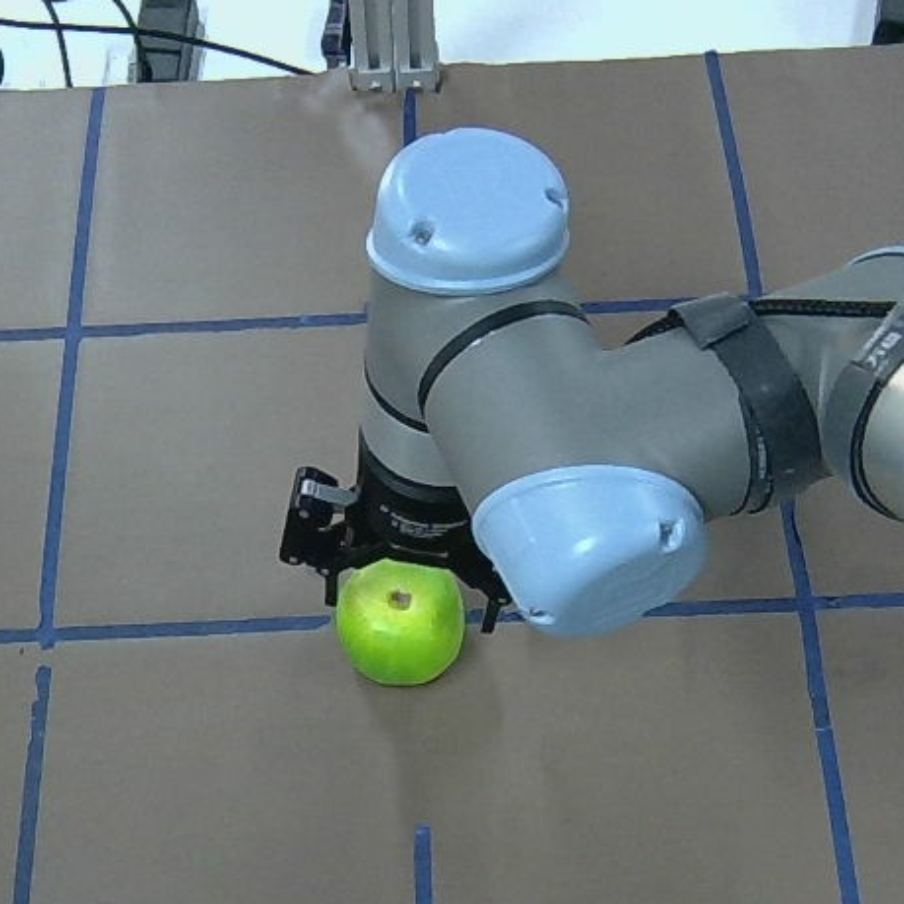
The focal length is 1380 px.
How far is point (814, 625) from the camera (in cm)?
86.7
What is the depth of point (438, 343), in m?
0.53
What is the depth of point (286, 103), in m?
1.08
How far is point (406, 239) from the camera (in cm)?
52.0
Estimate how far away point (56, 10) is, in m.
1.21
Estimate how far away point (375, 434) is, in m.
0.63
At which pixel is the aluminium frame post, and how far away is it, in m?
(392, 40), 1.026 m
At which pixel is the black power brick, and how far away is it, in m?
(160, 60), 1.168 m
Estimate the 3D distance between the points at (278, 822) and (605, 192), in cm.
53.3
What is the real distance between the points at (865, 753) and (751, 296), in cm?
34.3
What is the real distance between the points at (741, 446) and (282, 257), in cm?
58.5
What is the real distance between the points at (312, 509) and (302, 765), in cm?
19.4
